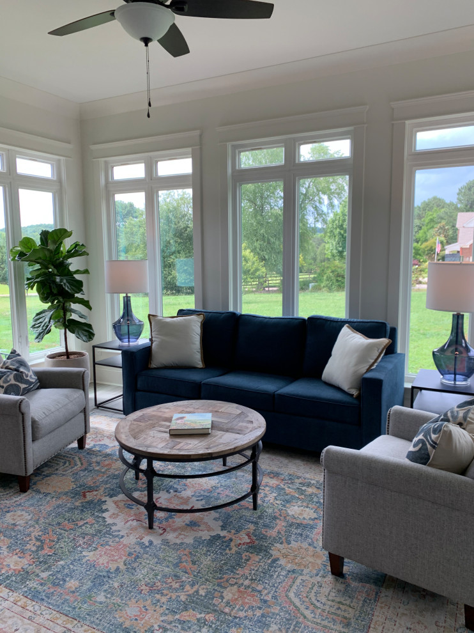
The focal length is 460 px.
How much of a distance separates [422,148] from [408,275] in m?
1.03

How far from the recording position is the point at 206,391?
368 centimetres

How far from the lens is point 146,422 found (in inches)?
109

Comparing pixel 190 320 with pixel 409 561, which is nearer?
pixel 409 561

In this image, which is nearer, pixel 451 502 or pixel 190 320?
pixel 451 502

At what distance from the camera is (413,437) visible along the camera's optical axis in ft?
7.94

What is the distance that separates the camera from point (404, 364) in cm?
368

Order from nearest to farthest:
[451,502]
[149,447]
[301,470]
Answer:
[451,502] < [149,447] < [301,470]

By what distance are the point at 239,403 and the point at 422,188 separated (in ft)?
7.47

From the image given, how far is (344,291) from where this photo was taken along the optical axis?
4.17 meters

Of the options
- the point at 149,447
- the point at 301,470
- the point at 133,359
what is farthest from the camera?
the point at 133,359

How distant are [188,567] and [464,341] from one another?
2.22 metres

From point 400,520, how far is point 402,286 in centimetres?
243

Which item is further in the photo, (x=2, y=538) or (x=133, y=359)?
(x=133, y=359)

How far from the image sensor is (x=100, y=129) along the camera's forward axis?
510 centimetres

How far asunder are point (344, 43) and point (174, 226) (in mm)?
2325

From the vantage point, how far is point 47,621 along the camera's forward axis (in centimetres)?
187

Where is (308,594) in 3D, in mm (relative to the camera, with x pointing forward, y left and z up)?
(2000, -307, -1199)

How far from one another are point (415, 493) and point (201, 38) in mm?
3360

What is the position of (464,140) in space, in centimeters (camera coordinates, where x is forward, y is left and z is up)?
(362, -177, 137)

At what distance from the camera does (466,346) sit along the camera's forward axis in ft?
10.2

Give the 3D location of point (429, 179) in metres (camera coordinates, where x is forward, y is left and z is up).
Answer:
(3.75, -1.56, 1.11)

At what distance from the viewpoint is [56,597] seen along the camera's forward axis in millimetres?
1996
